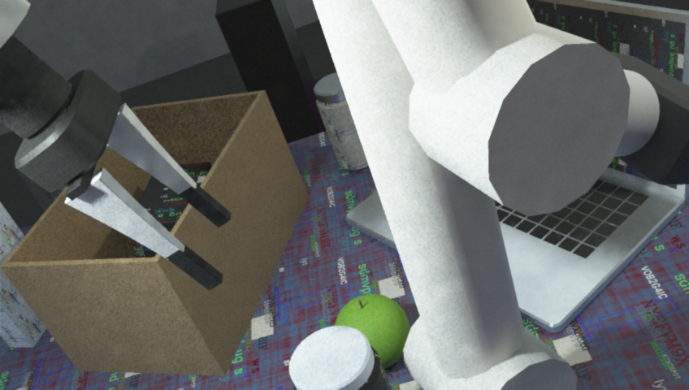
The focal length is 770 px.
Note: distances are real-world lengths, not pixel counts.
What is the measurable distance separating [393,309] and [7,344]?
53.9 centimetres

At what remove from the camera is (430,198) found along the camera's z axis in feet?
1.477

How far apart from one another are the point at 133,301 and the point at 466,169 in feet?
1.635

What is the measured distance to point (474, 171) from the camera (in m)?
0.378

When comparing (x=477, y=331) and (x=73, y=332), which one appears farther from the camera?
(x=73, y=332)

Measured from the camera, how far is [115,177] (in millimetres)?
978

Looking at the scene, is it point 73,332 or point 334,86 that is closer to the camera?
point 73,332

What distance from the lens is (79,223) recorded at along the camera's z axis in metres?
0.913

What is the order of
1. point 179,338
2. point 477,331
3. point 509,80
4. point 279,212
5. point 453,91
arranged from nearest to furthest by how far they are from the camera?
point 509,80 → point 453,91 → point 477,331 → point 179,338 → point 279,212

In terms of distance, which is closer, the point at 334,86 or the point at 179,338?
the point at 179,338

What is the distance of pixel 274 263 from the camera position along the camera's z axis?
0.944 m

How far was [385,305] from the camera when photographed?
74.7cm

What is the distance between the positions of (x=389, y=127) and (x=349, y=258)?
0.509m

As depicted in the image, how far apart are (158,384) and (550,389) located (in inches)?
18.27

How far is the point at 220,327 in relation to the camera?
82.6cm

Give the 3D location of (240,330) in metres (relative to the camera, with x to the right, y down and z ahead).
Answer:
(-0.115, 0.151, 0.863)

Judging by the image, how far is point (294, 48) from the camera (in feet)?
7.765

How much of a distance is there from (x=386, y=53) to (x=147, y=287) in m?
0.456

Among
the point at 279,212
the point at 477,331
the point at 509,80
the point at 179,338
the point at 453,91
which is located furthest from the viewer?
the point at 279,212

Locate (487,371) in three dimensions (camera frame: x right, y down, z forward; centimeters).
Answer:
(9.9, 12.3, 53.8)

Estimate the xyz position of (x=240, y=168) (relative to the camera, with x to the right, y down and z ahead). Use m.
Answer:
(-0.118, -0.030, 0.884)

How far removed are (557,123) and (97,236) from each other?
701 millimetres

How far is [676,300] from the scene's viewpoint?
28.73 inches
